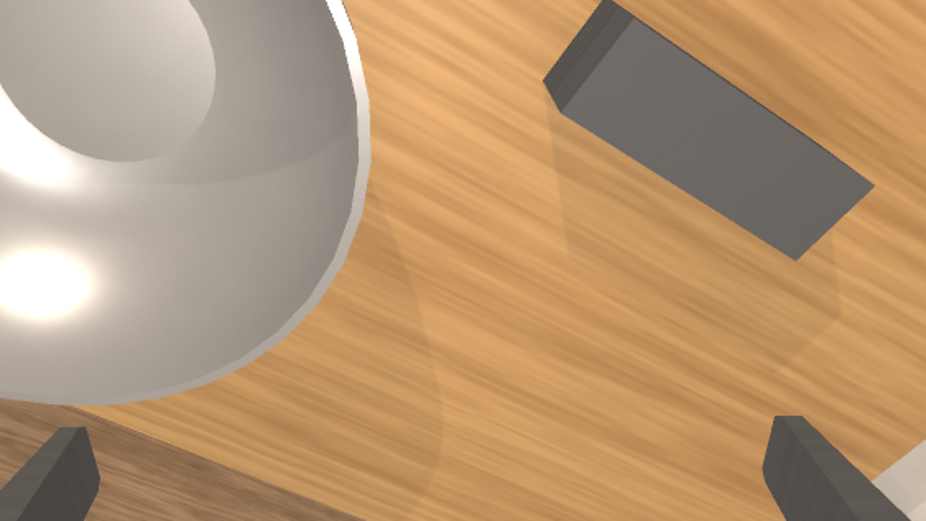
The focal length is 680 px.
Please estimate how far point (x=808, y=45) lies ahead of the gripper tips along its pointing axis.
About 0.144 metres, forward only.

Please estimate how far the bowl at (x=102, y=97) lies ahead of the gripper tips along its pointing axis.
About 0.139 metres, forward only.

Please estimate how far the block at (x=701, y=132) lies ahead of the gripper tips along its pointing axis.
About 0.114 metres, forward only.

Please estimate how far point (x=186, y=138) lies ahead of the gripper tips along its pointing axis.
About 0.140 metres, forward only.

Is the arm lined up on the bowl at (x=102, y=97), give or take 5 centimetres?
no

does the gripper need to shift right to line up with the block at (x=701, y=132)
yes

